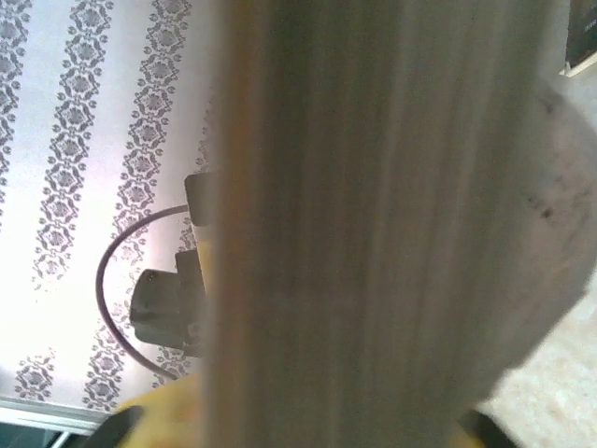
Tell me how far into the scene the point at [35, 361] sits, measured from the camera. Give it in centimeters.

73.8 cm

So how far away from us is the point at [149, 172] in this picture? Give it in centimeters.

71.1 cm

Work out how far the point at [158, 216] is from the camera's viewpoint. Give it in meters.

0.722 m

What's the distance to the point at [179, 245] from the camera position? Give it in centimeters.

73.3 cm

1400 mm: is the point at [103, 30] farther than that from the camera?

no

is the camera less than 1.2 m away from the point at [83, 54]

yes

